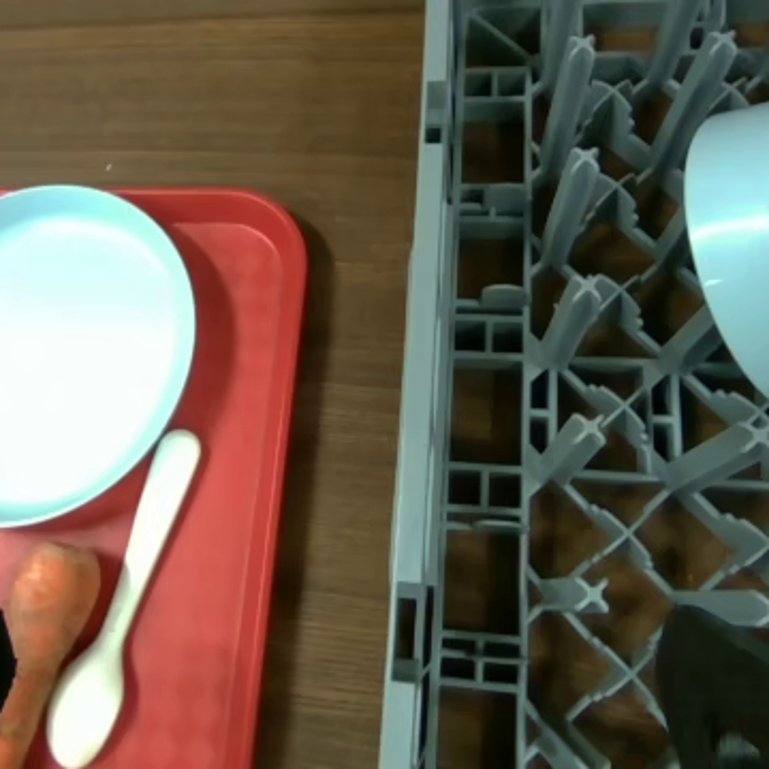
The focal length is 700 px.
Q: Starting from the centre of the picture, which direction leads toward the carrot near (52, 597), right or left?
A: left
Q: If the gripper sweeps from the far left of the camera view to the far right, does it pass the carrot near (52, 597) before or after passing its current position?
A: before
